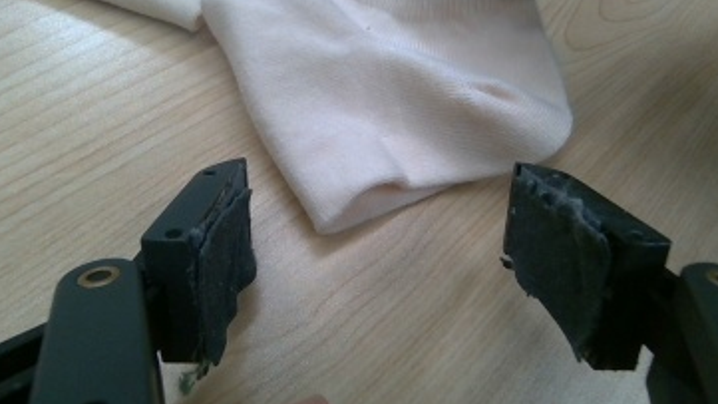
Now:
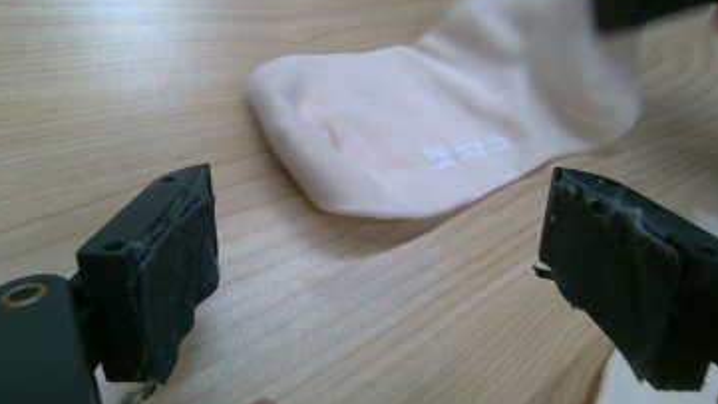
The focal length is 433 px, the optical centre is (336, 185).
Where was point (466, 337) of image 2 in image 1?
[24, 245]
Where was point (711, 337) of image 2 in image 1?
on the gripper
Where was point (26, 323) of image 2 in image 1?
on the gripper
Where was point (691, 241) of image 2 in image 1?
on the gripper
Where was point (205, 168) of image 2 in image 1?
on the gripper
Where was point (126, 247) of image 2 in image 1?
on the gripper
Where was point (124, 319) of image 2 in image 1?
on the gripper
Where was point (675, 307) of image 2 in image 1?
on the gripper
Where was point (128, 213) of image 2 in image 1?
on the gripper
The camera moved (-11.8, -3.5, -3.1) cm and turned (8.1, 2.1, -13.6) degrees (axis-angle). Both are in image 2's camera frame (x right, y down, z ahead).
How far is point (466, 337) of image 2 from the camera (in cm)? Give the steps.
Same point in image 1: (24, 245)
Lens distortion: small
With the camera's turn undone = (24, 245) rotated by (-8.1, -2.1, 13.6) degrees = (-20, 229)
Disparity in x = -20 − 466 = -486 px
Pixels from centre = -20 − 336 = -356 px
Depth = (focal length × move right − pixels from centre × move ahead) ÷ disparity = (433 × (-11.8) − (-356) × (-3.1)) ÷ (-486) = (-5109.4 − 1103.6) ÷ (-486) = -6213 ÷ (-486) = 12.8 cm
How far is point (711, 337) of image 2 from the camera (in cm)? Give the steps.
Same point in image 1: it moves with the camera, so can't triangulate
Depth by eye ≈ 6.3 cm
